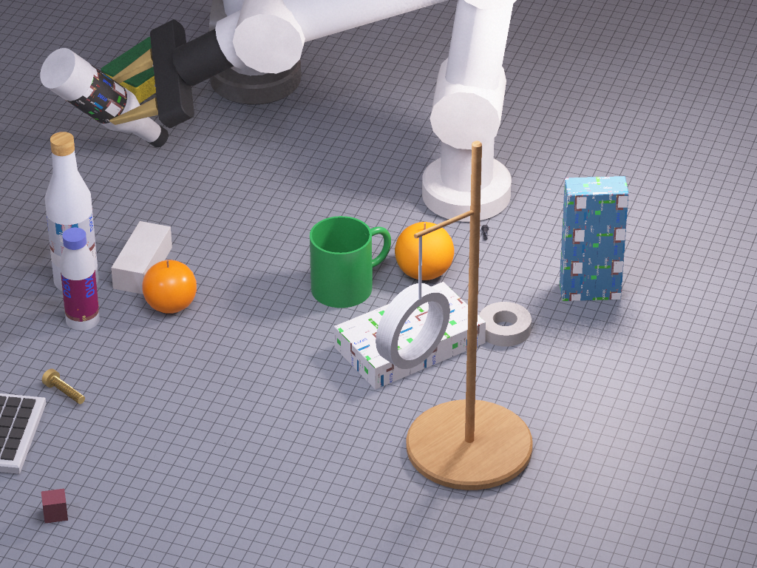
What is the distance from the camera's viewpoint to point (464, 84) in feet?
10.923

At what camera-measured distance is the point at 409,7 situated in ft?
10.724

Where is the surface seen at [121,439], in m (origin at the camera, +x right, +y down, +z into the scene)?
(-0.318, 0.193, 3.102)

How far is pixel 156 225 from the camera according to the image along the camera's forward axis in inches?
133.14

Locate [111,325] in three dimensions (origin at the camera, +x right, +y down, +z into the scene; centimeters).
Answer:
(-34.9, 5.4, 327.5)

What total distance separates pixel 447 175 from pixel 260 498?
0.630 metres

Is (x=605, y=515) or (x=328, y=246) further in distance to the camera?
(x=328, y=246)

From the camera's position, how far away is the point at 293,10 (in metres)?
3.302

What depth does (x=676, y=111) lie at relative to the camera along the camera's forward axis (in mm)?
3649

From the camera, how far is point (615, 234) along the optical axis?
3242 mm

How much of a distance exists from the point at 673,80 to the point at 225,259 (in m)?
0.772

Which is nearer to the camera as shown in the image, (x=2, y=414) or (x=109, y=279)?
(x=2, y=414)

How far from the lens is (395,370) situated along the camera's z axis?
317.3cm

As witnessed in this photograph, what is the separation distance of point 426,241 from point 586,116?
0.457m

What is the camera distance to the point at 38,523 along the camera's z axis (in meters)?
2.987

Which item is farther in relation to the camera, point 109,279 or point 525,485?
point 109,279

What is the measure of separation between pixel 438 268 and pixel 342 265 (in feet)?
0.446
